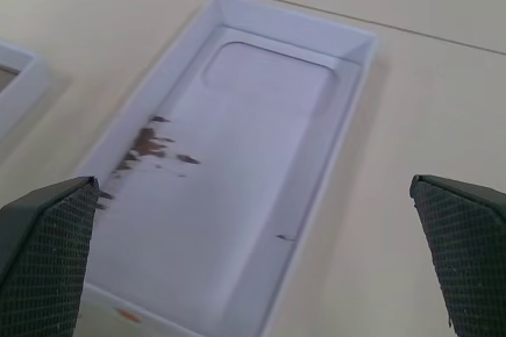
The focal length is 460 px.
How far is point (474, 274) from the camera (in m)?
0.079
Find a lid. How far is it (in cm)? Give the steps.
Location: (234, 172)
Edge pixels: (115, 121), (317, 203)
Size in the image = sqrt((317 - 115)^2 + (203 - 121)^2) = 218 px
True size: about 10.4 cm
Distance from the camera = focal length * true size / size in the image = 460 * 10.4 / 218 = 21.9 cm
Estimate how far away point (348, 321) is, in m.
0.177
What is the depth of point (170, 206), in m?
0.210
